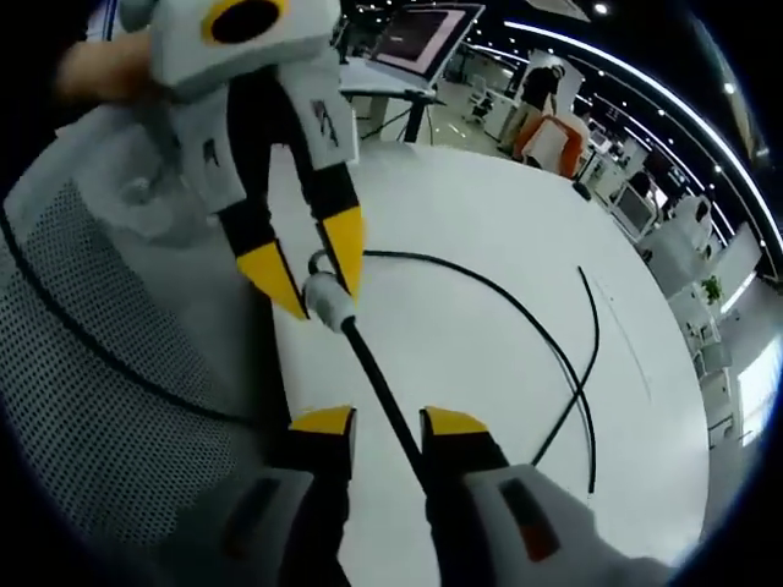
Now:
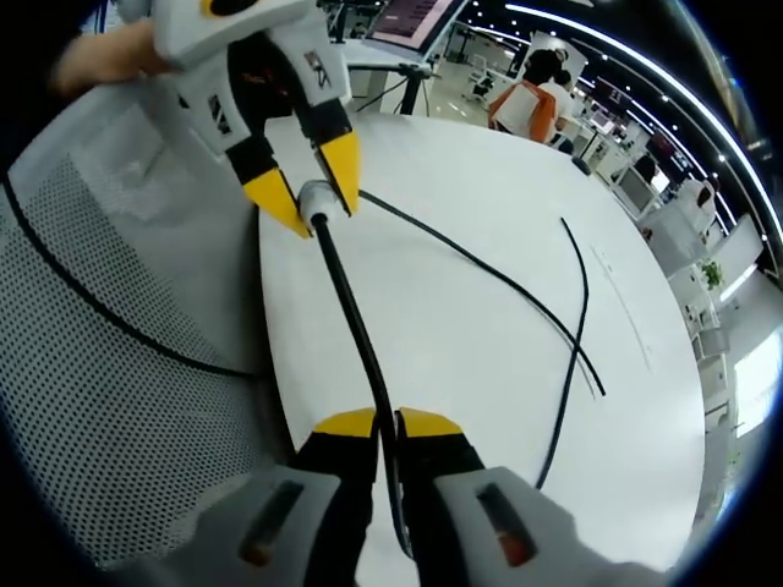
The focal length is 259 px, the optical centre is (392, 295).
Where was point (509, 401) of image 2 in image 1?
[516, 442]
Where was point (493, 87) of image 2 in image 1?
[493, 108]
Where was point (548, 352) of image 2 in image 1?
[553, 392]
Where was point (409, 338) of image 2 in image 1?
[420, 386]
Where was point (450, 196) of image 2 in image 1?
[458, 234]
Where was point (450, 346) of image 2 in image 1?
[460, 393]
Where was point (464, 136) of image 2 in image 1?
[469, 166]
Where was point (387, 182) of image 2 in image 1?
[395, 221]
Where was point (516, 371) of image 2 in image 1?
[523, 412]
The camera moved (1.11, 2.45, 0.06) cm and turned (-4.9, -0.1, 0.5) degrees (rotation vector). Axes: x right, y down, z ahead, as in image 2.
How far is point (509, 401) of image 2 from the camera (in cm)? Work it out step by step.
In image 1: (516, 442)
Lens distortion: too large to triangulate
Depth ~ 21.4 cm
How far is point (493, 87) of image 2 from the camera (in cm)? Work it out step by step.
In image 1: (493, 108)
Lens distortion: too large to triangulate
Depth ~ 307.1 cm
